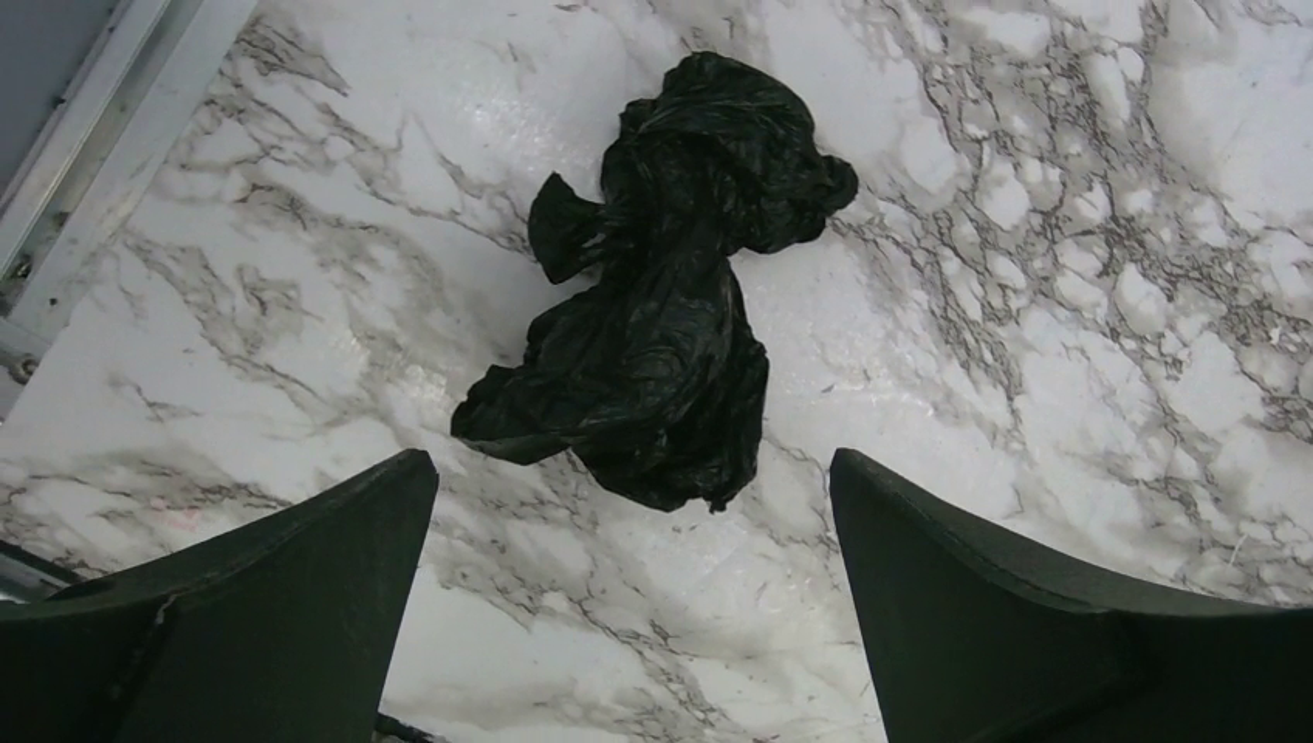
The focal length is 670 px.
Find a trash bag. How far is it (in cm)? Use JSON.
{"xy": [635, 387], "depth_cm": 21.1}
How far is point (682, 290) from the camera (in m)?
0.213
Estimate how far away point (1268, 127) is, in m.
0.315
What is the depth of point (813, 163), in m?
0.235
